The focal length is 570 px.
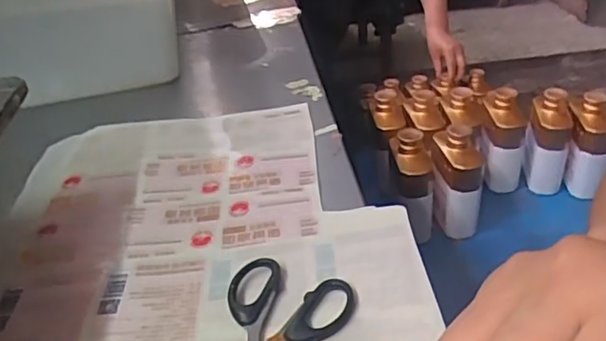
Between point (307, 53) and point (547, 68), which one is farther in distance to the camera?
point (547, 68)

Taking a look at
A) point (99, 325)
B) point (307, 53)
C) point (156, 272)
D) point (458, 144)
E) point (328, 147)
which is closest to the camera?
point (99, 325)

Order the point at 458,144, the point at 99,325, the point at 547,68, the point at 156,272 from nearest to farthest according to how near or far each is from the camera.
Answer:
the point at 99,325 → the point at 156,272 → the point at 458,144 → the point at 547,68

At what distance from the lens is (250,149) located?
1.803ft

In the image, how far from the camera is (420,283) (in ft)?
1.22

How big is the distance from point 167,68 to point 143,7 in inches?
3.56

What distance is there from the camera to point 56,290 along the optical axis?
0.41 meters

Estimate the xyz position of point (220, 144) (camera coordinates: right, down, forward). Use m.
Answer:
(-0.080, -0.026, 0.570)

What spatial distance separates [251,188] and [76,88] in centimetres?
31.2

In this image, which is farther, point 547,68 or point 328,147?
point 547,68

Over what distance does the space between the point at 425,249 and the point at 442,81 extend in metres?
0.67

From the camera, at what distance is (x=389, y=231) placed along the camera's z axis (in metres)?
0.42

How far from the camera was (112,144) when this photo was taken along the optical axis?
1.912ft

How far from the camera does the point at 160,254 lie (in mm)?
436

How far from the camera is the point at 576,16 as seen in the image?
2.44m

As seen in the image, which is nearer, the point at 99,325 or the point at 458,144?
the point at 99,325

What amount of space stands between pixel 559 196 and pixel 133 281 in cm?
80.2

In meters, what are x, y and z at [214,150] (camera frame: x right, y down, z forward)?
(-0.084, -0.019, 0.560)

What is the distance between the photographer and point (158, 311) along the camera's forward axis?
0.39 m

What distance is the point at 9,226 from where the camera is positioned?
1.598 feet

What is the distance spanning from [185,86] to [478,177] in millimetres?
443

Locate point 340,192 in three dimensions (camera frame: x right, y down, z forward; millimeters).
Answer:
(32, 18, 476)

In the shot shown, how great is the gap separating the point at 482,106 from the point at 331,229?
23.45 inches
